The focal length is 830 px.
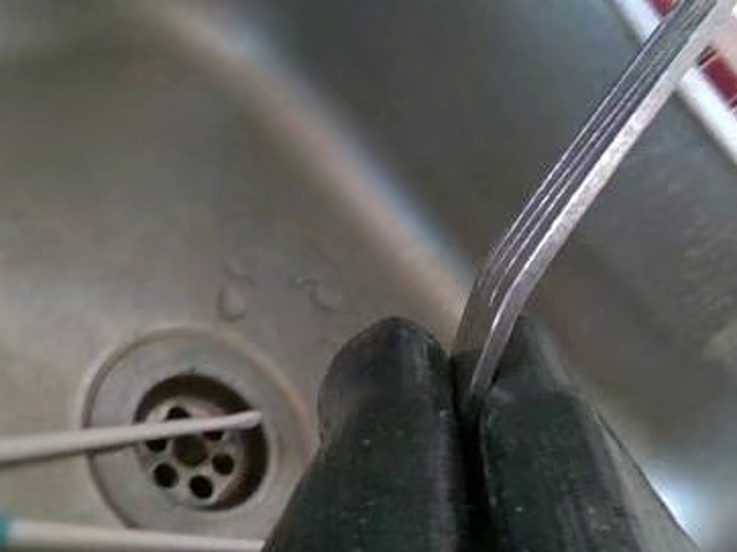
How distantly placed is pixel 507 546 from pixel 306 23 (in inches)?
12.84

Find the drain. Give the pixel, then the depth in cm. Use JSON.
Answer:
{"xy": [198, 443], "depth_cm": 28.7}

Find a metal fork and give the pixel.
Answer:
(632, 86)

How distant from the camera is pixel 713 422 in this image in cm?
33.0

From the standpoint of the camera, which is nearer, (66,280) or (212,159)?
(66,280)

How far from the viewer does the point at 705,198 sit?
30.2 cm

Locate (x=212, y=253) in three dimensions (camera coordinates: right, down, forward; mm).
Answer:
(-62, -9, 328)

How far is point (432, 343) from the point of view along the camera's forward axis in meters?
0.086

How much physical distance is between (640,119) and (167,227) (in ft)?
0.864

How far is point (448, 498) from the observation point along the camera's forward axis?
63 mm

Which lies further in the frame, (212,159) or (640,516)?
(212,159)

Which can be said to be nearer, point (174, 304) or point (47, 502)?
point (47, 502)

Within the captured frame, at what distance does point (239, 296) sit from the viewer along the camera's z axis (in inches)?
12.79

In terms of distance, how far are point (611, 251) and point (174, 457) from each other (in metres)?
0.187

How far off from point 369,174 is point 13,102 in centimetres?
14.9

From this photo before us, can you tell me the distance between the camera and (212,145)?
1.157 ft

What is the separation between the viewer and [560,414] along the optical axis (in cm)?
7.0

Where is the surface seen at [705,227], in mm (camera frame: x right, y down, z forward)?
(126, -18, 306)

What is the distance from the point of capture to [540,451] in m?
0.066
